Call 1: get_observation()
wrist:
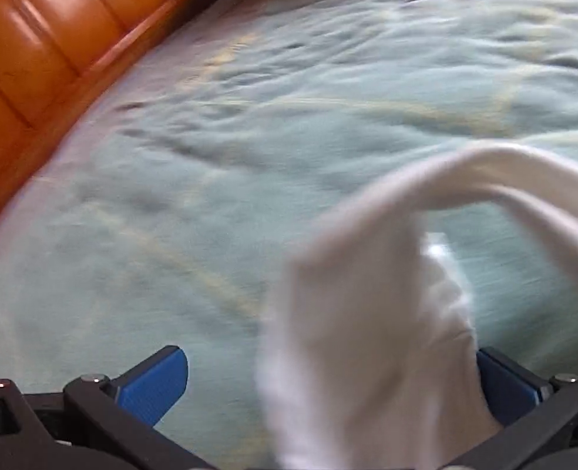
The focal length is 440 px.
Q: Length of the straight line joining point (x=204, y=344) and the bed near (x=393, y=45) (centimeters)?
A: 26.9 cm.
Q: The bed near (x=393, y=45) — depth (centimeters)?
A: 32.6 cm.
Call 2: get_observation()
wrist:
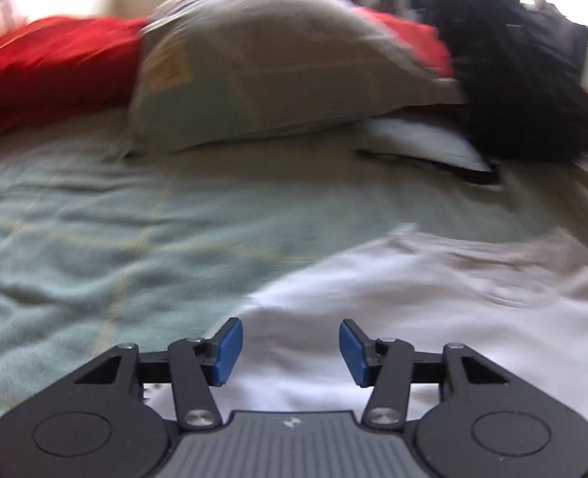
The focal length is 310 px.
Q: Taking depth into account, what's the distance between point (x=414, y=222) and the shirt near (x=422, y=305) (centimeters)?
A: 9.6 cm.
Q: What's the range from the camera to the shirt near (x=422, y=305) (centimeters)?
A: 19.6 cm.
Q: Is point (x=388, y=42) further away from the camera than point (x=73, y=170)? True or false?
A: True.
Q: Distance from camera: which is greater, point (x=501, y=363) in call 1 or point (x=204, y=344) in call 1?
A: Point (x=204, y=344) in call 1.
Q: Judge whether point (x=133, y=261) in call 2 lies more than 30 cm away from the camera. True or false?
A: False.
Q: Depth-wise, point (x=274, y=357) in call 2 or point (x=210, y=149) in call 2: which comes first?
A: Point (x=274, y=357) in call 2.
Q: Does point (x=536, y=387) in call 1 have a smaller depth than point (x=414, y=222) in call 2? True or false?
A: True.
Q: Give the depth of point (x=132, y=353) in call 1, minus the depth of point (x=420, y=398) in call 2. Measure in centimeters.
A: 8.6 cm.
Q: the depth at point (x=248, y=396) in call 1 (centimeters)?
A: 17.6 cm.
